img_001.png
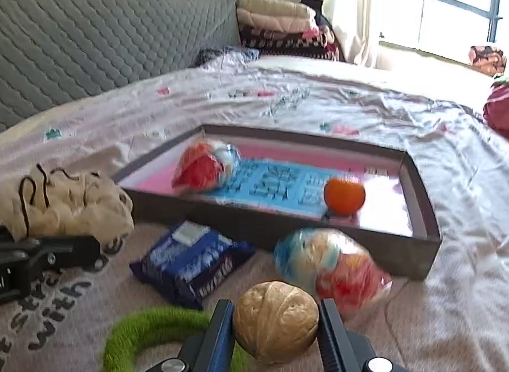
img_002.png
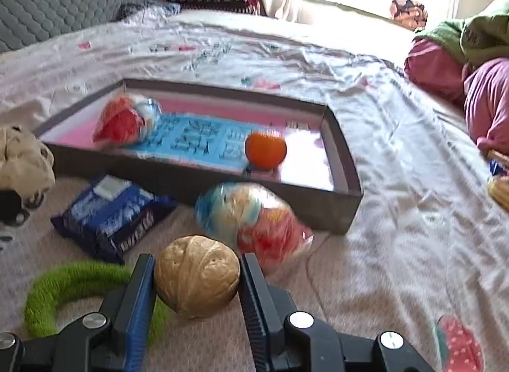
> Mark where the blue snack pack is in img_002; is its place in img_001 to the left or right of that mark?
right
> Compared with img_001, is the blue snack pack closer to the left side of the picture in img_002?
yes
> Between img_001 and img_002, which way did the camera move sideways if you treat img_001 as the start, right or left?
right
